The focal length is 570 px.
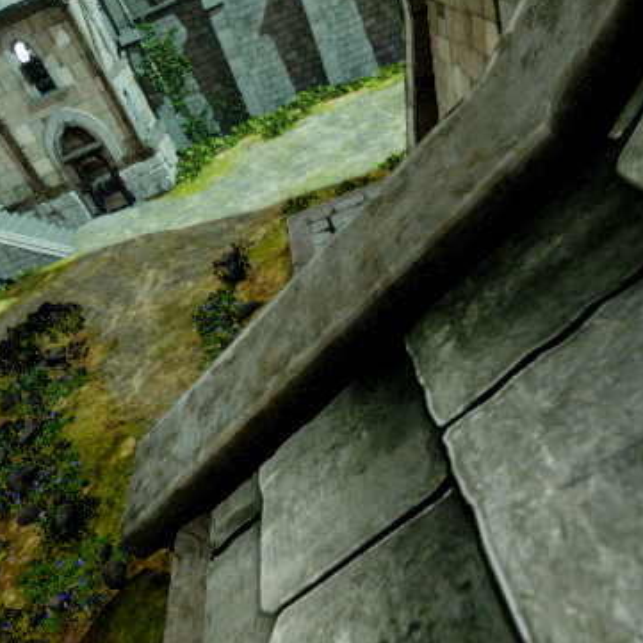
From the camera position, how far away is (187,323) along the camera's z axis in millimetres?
13875

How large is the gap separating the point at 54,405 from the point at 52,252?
9737 mm

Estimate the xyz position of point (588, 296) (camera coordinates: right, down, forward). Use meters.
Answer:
(0.65, -0.06, 1.40)

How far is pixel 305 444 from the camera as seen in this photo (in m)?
2.03

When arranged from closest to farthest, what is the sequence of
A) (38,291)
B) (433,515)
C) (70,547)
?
(433,515)
(70,547)
(38,291)

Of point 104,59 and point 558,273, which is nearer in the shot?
point 558,273

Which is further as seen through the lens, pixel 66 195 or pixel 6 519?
pixel 66 195

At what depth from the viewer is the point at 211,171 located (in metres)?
22.2

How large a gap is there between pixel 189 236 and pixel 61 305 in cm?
448

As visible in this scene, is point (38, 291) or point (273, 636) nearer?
point (273, 636)

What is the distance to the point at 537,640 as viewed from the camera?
3.54ft

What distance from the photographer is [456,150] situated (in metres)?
1.85

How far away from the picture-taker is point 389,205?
79.1 inches

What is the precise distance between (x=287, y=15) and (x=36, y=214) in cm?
1307

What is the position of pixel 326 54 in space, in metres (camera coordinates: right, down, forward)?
(0.19, -11.23, 23.91)

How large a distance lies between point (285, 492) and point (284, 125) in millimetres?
22007

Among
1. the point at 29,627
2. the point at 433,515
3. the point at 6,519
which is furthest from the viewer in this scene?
the point at 6,519

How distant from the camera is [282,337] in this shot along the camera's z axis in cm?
211

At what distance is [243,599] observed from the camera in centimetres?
186

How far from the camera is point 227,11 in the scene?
23275mm

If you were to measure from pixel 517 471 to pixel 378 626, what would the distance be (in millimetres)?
505

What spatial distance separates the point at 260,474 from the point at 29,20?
862 inches

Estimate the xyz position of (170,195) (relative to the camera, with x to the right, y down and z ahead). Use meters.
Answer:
(-5.93, -4.93, 22.02)
